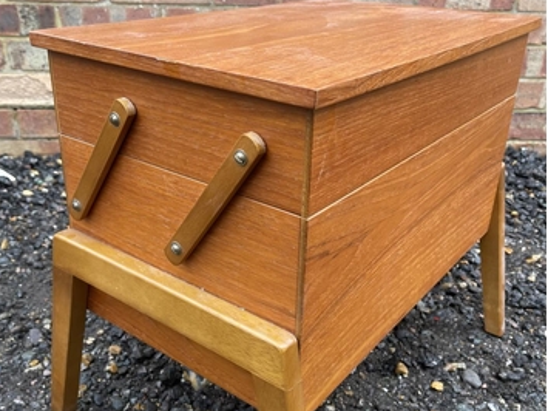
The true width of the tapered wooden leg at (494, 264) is 3.2 cm.
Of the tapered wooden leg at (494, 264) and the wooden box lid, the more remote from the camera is the tapered wooden leg.
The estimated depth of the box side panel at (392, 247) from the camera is 89.5 cm.
